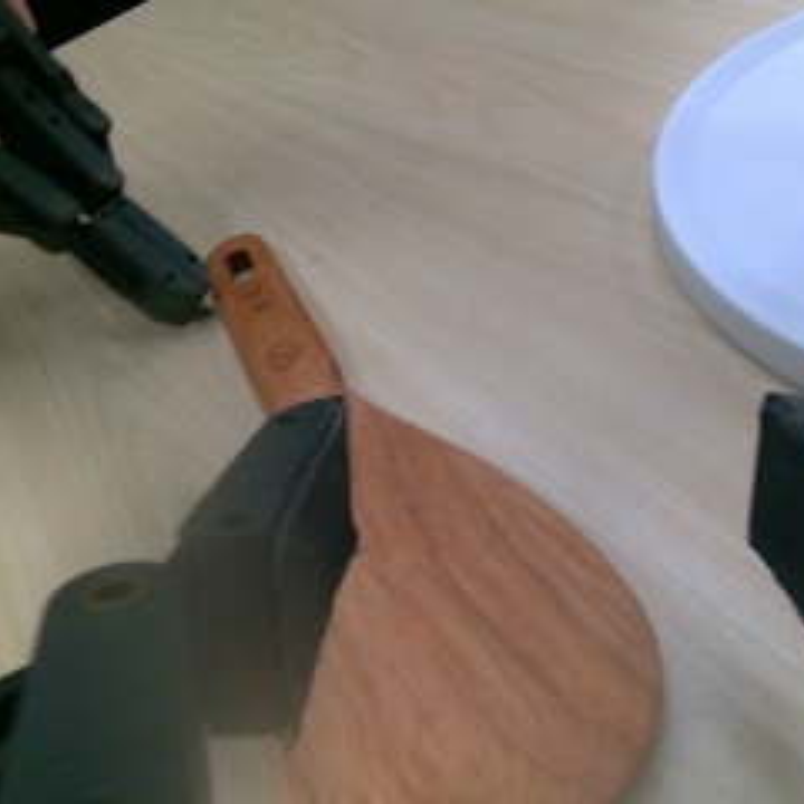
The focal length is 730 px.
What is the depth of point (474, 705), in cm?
13.5
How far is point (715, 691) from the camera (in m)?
0.132
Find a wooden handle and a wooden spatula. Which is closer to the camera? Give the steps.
Wooden handle: at (283, 353), depth ≈ 21.2 cm
Wooden spatula: at (487, 701), depth ≈ 13.5 cm
Comparison: 13.5 < 21.2
Closer to the camera: wooden spatula
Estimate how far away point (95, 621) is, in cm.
6.1
